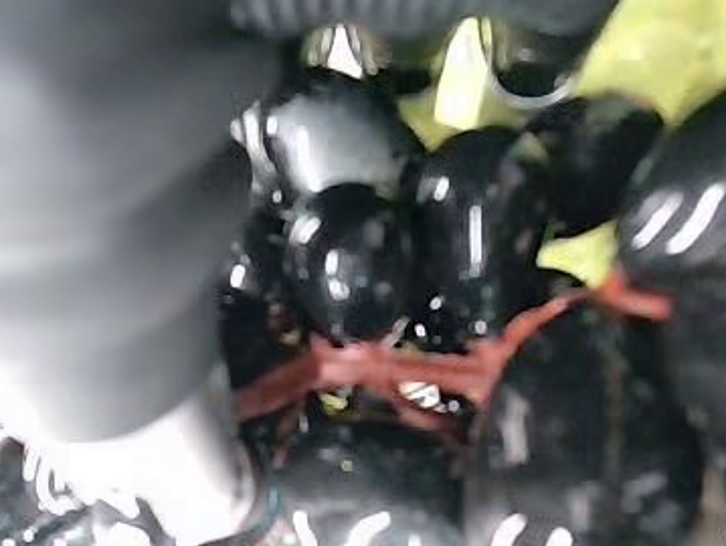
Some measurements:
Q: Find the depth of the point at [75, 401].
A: It's 67 mm away.
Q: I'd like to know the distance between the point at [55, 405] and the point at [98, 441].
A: Roughly 8 mm in a straight line.
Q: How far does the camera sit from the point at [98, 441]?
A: Close to 72 mm.
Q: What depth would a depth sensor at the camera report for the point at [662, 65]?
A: Estimated at 164 mm.
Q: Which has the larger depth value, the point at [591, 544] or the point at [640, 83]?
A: That's the point at [640, 83].
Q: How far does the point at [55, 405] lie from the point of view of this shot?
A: Around 67 mm.
